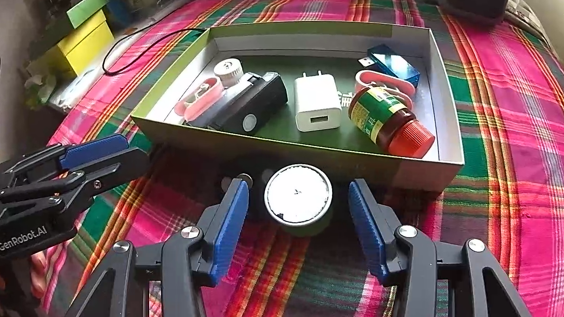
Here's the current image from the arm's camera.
The black case sits 172 mm from the camera.
Checking the round white-topped tin against the red-capped bottle, the farther from the camera turns out to be the red-capped bottle.
The distance from the camera to the white charger comes out to 167 mm.
Measured across, the white charger comes to 31 mm.
